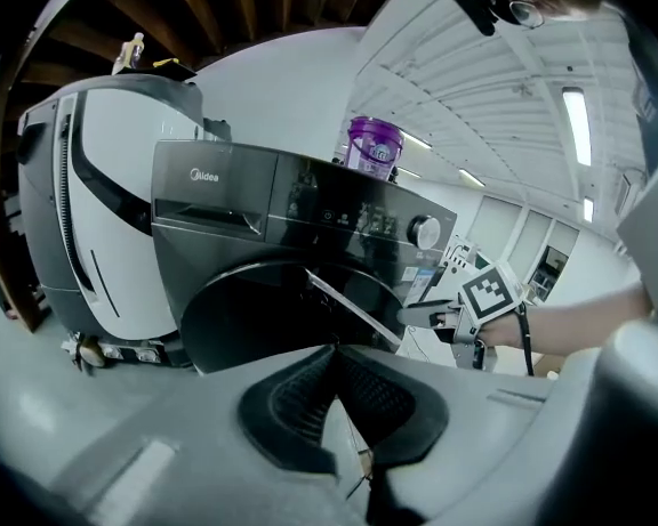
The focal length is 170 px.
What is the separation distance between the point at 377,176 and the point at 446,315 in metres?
0.381

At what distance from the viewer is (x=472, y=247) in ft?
13.599

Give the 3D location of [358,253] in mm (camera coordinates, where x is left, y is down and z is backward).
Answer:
(-50, -16, -293)

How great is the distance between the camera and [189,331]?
258 mm

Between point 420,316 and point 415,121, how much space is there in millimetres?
3834

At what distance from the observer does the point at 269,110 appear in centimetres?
111.3

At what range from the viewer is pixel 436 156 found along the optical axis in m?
3.502

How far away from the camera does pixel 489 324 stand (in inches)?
6.99

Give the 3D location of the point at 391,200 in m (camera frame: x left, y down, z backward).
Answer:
(-0.101, -0.103, -0.264)

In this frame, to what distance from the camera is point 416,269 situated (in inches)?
13.77

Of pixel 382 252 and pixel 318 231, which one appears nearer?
pixel 318 231

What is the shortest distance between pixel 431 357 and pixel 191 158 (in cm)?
187.0

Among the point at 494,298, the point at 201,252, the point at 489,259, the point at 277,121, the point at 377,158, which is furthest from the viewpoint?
the point at 489,259

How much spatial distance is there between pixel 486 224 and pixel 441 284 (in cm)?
354.7

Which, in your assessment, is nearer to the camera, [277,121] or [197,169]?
[197,169]

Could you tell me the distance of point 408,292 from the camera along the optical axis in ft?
1.232

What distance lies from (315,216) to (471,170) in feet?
17.480

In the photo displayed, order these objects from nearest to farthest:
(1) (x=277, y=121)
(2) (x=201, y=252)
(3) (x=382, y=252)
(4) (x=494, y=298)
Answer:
(4) (x=494, y=298), (2) (x=201, y=252), (3) (x=382, y=252), (1) (x=277, y=121)

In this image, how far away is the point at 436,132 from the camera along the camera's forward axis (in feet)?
8.326

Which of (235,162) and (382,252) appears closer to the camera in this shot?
(235,162)

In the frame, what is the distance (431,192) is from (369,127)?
251.44 inches

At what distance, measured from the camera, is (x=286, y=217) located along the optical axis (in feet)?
0.794

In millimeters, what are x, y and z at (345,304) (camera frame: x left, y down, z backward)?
(-27, 67, -275)
